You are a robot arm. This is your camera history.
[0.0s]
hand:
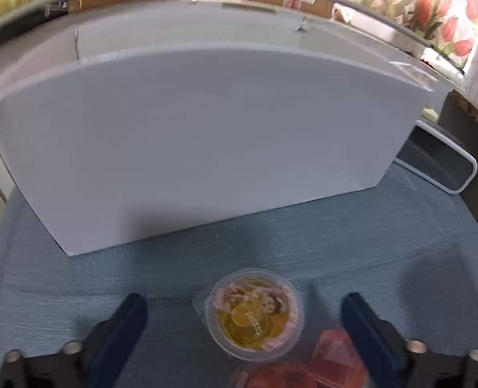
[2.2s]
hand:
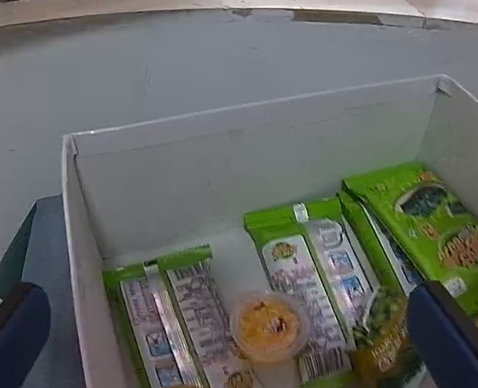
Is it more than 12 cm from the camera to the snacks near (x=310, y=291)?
Yep
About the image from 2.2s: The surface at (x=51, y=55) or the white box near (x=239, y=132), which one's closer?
The white box near (x=239, y=132)
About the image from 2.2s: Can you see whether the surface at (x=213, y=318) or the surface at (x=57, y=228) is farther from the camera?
The surface at (x=57, y=228)
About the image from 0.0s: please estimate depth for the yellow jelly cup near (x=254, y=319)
10.3 cm
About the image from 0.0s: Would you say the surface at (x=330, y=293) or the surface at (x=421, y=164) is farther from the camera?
The surface at (x=421, y=164)
